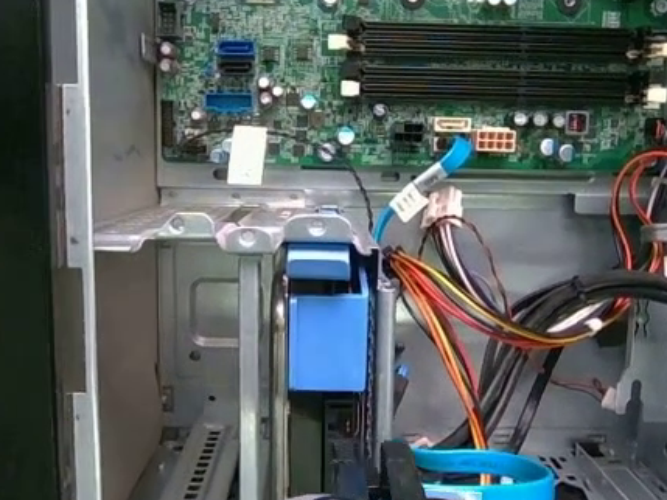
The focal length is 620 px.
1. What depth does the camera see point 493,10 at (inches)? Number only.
11.3
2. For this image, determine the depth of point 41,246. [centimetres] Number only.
14.3
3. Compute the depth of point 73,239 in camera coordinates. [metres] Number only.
0.149
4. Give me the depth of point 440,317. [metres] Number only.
0.257
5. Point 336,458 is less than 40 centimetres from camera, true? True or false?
True
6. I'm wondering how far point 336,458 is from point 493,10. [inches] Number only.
8.6
